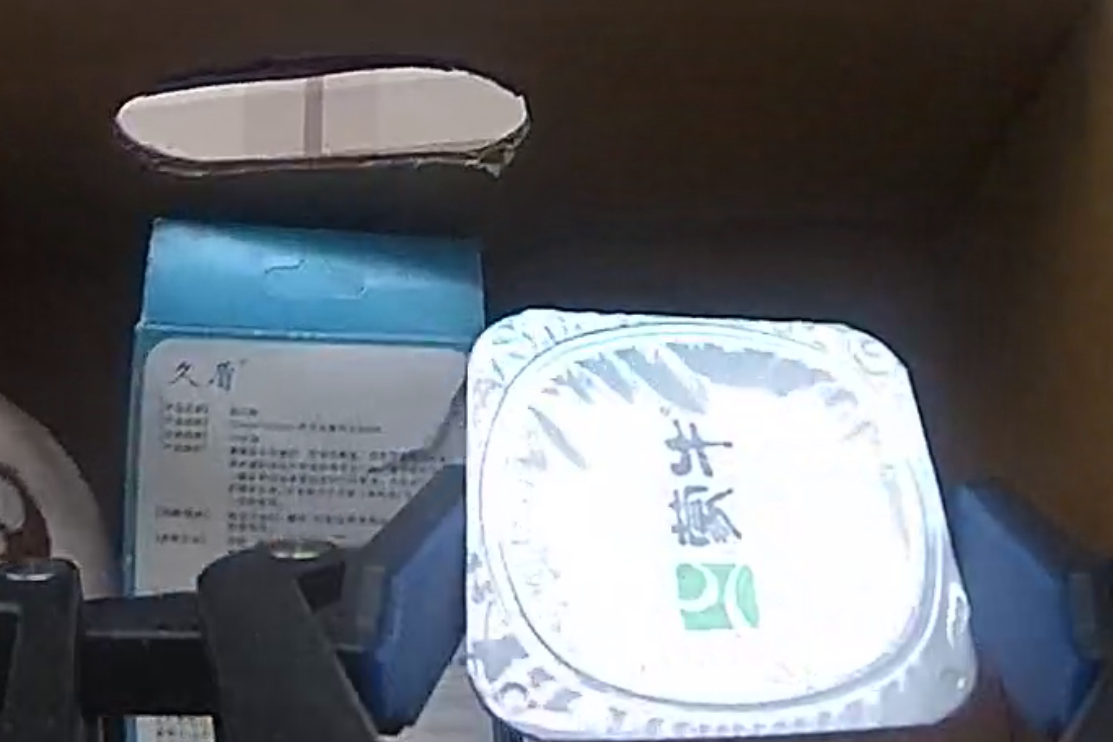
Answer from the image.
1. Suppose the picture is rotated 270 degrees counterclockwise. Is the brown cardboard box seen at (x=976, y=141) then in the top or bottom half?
bottom
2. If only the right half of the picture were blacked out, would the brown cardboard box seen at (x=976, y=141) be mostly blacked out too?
yes
